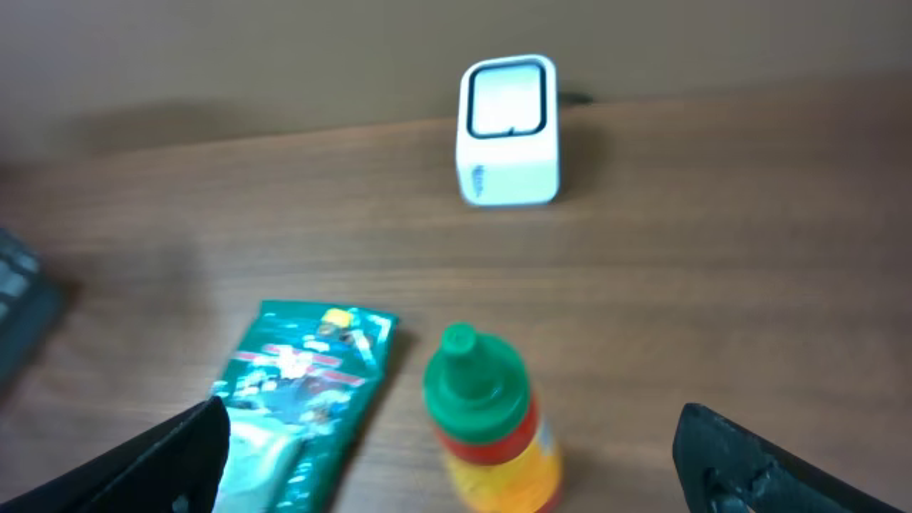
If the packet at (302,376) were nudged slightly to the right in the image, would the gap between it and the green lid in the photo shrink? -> yes
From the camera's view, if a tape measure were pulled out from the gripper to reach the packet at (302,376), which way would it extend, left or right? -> left
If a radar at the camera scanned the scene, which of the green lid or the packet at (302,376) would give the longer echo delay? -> the packet
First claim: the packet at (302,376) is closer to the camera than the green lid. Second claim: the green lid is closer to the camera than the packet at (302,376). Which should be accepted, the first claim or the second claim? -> the second claim
